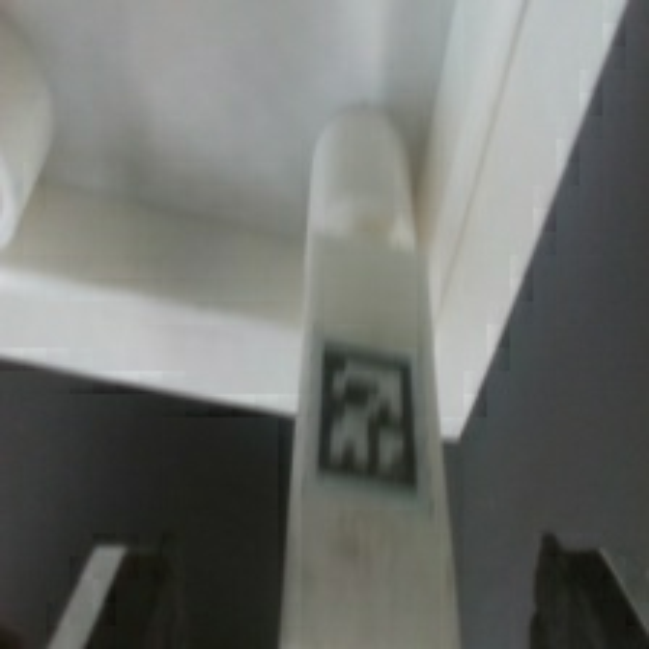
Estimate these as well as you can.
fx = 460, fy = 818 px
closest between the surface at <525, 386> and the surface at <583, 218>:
surface at <583, 218>
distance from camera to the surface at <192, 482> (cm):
24
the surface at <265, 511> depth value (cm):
25
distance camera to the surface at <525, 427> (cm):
21
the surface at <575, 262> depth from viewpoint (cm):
17
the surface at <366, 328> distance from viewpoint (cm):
11
